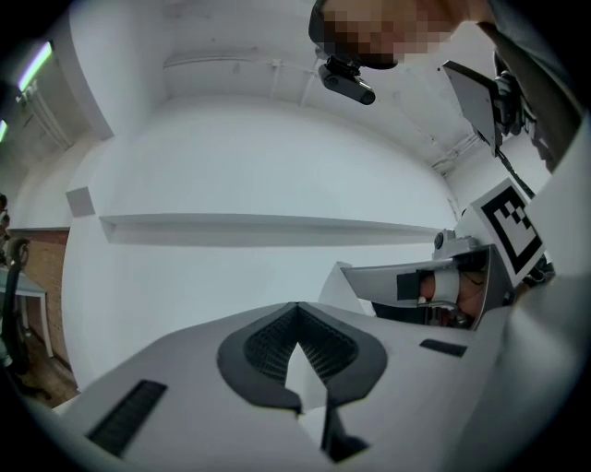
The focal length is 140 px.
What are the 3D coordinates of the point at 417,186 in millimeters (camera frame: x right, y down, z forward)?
(1636, -660, 1460)

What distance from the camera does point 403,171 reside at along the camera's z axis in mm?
1448

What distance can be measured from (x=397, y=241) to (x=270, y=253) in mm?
1242

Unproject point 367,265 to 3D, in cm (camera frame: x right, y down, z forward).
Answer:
(58.3, 24.9, 105.6)

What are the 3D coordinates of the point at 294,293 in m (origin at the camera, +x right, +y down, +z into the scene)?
(-0.011, 0.378, 0.867)

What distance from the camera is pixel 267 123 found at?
42.49 inches

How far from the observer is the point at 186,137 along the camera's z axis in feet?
2.736

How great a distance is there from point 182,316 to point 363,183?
66.30 inches

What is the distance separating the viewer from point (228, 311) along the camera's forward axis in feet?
2.422

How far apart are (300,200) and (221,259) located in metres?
0.640

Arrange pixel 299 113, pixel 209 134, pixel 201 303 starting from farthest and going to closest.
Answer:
pixel 299 113 > pixel 209 134 > pixel 201 303

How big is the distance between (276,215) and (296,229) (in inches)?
9.08

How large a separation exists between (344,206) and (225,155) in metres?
0.950

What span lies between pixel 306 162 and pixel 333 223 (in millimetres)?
527

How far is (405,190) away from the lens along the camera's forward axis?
1.316m

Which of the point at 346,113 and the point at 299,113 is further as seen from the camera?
the point at 346,113

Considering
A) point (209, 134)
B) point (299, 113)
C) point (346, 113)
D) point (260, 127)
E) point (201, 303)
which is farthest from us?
point (346, 113)

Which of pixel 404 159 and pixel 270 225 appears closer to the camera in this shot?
pixel 270 225

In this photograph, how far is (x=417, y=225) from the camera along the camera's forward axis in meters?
1.177

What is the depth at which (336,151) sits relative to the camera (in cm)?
117.3

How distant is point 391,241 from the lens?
120.3cm

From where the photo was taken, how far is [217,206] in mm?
748

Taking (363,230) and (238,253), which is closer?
(238,253)
